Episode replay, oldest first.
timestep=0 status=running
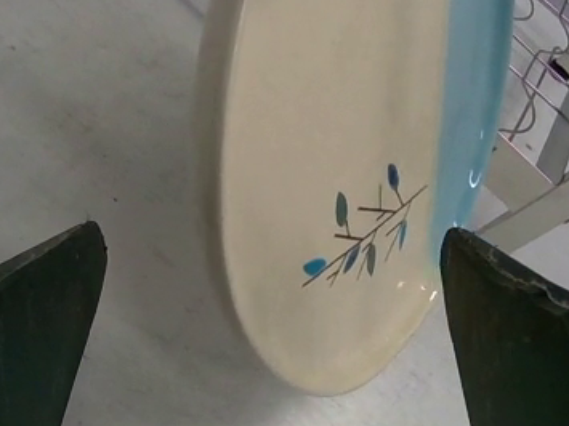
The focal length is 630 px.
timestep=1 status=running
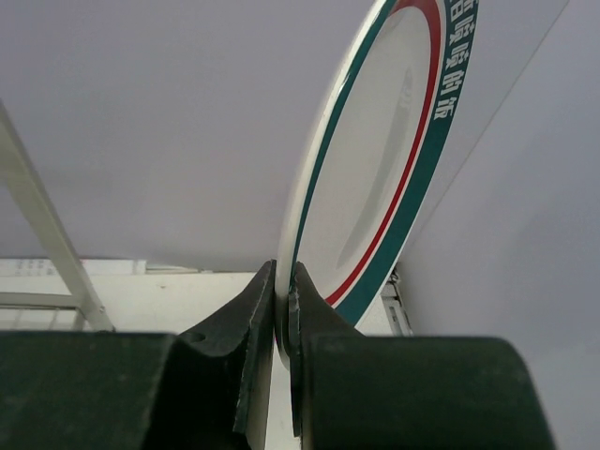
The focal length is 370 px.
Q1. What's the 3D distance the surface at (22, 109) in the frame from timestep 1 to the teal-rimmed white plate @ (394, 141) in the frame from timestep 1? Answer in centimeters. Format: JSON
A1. {"estimate_cm": 35.8}

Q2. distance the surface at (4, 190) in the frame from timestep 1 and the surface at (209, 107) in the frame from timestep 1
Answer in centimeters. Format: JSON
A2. {"estimate_cm": 26.8}

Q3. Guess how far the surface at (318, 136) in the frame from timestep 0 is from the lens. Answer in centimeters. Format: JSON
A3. {"estimate_cm": 18.1}

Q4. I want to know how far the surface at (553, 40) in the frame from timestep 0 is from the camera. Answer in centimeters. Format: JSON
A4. {"estimate_cm": 57.2}

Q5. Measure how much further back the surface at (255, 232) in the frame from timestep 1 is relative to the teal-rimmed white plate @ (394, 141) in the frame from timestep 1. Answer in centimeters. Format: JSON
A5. {"estimate_cm": 31.3}

